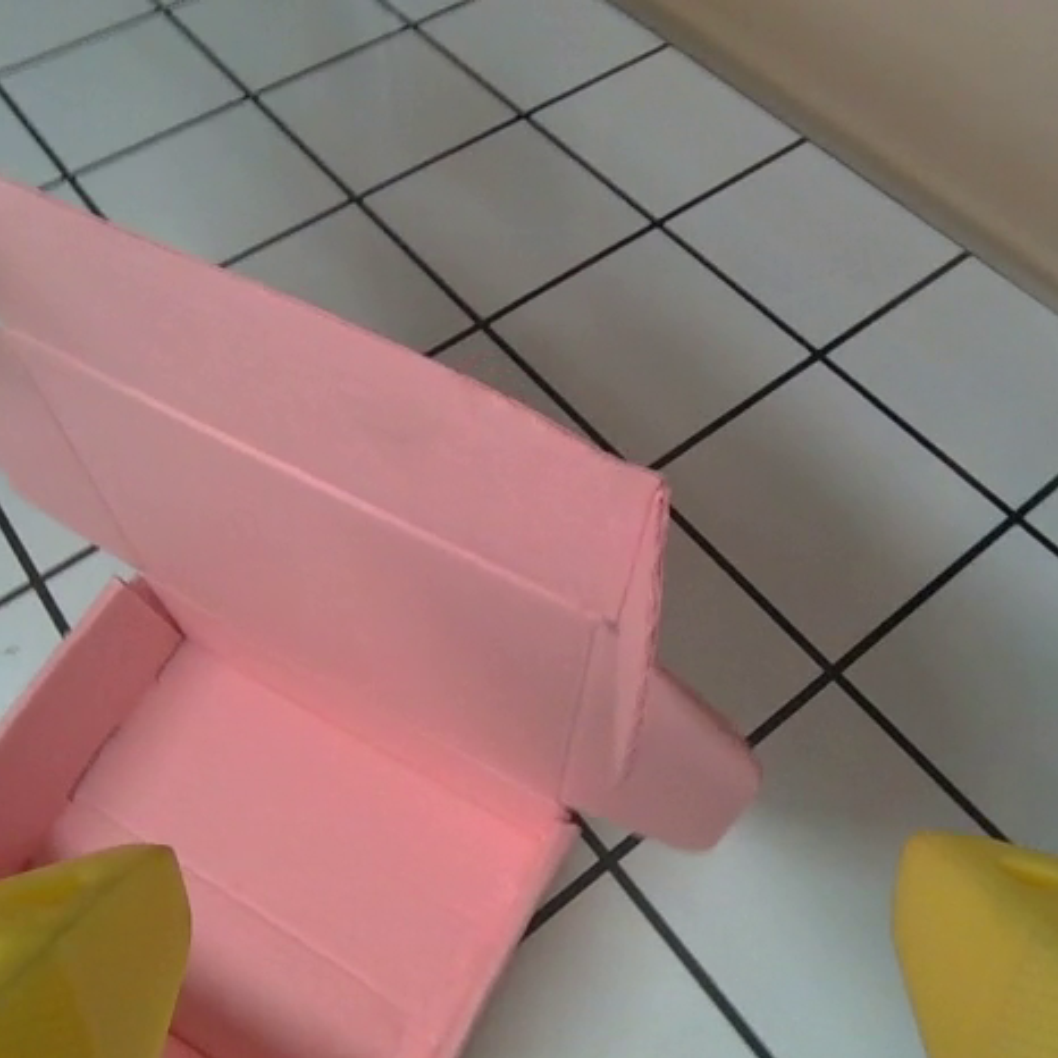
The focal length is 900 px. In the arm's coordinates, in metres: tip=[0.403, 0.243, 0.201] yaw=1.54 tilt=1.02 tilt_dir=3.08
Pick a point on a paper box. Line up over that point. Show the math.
Paper box: pixel (364, 679)
Where the gripper would land: (510, 1027)
Error right in the image ≈ -0.038 m
Error up in the image ≈ 0.075 m
Image right, in the arm's axes = (cos(yaw), sin(yaw)) = (cos(1.54), sin(1.54)) = (0.031, 1.000)
Image up, in the arm's axes = (-sin(yaw), cos(yaw)) = (-1.000, 0.031)
Move = error right × image right + error up × image up = -0.038 × (0.031, 1.000) + 0.075 × (-1.000, 0.031) = (-0.076, -0.036) m
Goal = tip + move = (0.403, 0.243) + (-0.076, -0.036) = (0.327, 0.207) m
Length of the move = √((-0.076)² + (-0.036)²) = 0.084 m
Lined up already (within 0.02 m)? 0.084 ≥ 0.02, so no
